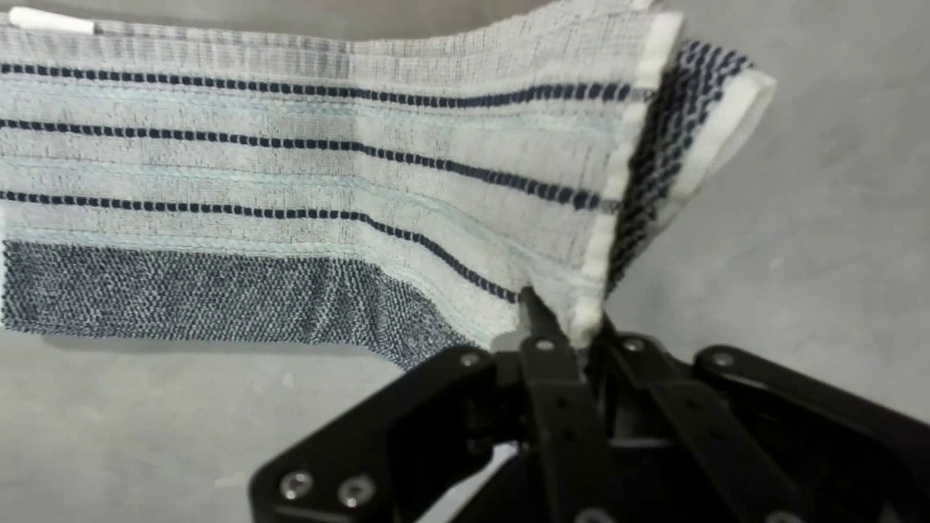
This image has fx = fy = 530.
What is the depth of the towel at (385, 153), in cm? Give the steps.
Physical size ~ 17.8 cm
Edge pixels: (382, 41), (393, 361)
Size in pixels = sqrt((393 - 382)**2 + (361 - 41)**2) = 320 px
Depth = focal length * physical size / size in pixels = 530 * 17.8 / 320 = 29.5 cm
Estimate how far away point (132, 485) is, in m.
0.366
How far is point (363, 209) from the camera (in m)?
0.298
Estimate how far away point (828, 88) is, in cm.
31.8
